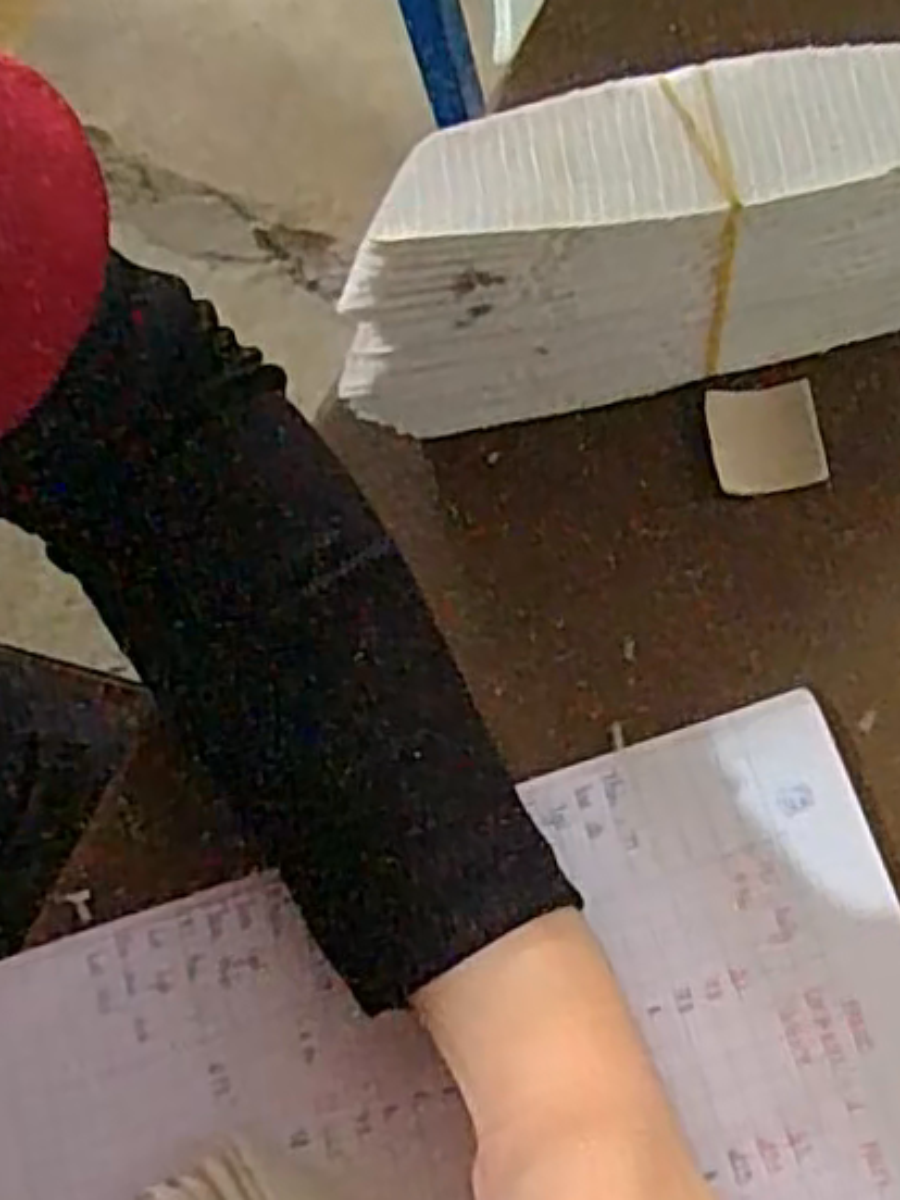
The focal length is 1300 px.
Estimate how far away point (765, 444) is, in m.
0.399
